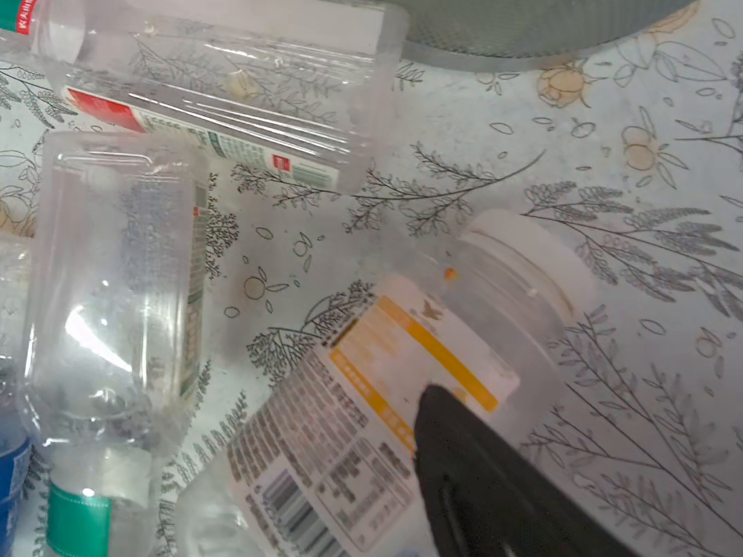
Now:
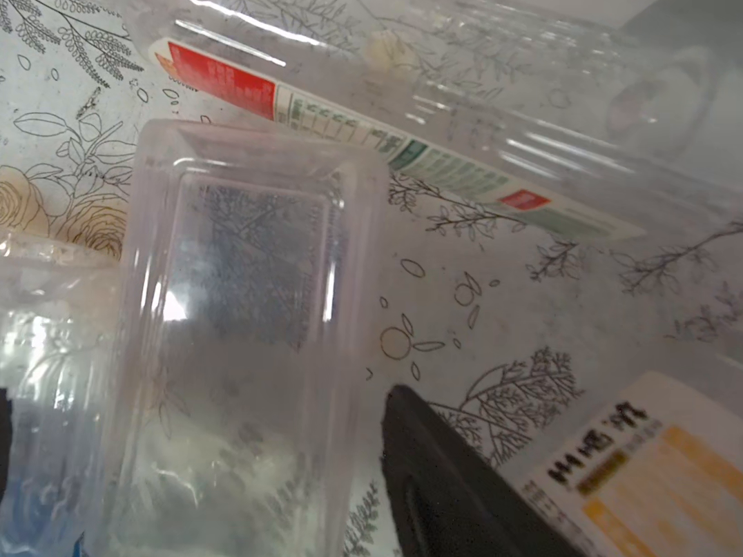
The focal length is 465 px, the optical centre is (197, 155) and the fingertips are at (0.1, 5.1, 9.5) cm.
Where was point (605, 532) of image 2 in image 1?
[336, 364]
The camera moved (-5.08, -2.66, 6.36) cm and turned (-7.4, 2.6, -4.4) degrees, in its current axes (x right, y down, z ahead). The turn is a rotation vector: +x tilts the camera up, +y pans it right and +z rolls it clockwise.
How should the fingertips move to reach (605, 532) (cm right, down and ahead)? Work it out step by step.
Same point in image 1: (336, 364)
Lens distortion: small
Corrected for the turn = (336, 364) rotated by (7.4, -2.6, 4.4) degrees = (294, 302)
Parallax in x = 294 - 605 = -311 px
Pixels from centre = 294 - 197 = 97 px
Depth = (focal length · move right - pixels from centre · move ahead) / parallax = (465 · (-5.08) - 97 · 6.36) / (-311) = (-2362.2 - 616.92) / (-311) = -2979.12 / (-311) = 9.6 cm
Right of the camera ≈ 8.4 cm
Down from the camera ≈ 7.3 cm
From the fingertips = (right, down, depth) - fingertips = (8.4, 7.3, 9.6) - (0.1, 5.1, 9.5) = (8.3, 2.2, 0.1) cm
Between the fingers? no
